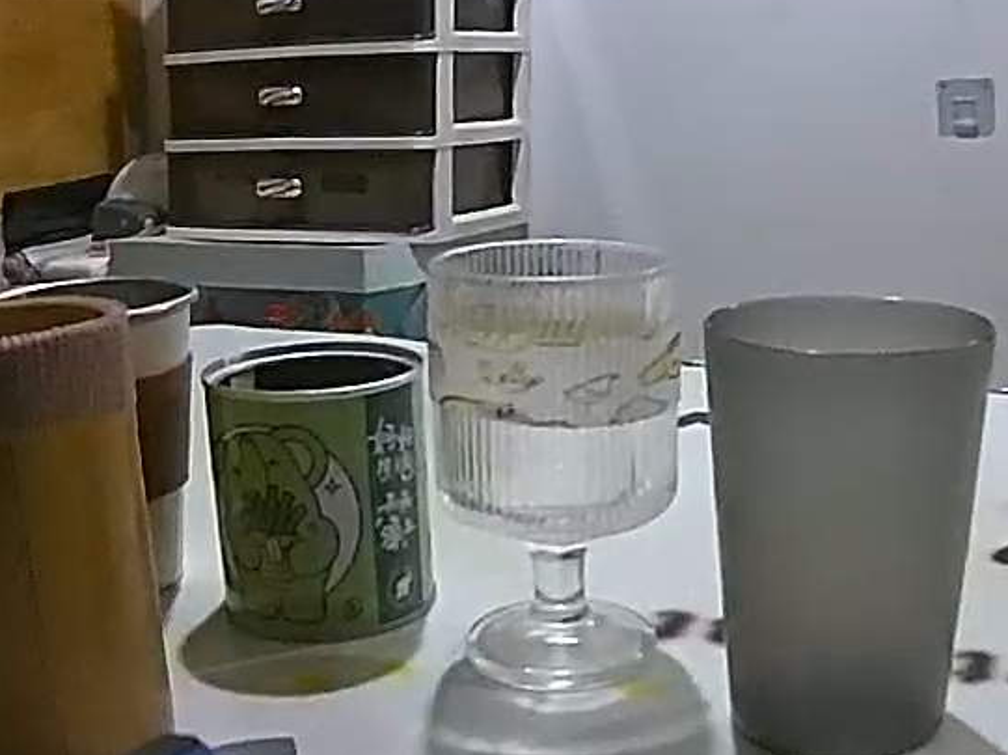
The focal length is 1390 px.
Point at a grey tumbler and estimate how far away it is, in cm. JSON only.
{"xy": [843, 399], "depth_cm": 32.7}
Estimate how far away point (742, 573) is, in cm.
35.9
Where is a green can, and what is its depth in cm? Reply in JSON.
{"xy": [315, 433], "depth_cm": 40.9}
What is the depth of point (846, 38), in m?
1.310
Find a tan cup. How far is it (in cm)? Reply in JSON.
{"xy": [4, 409], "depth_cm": 29.8}
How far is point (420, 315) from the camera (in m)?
1.291
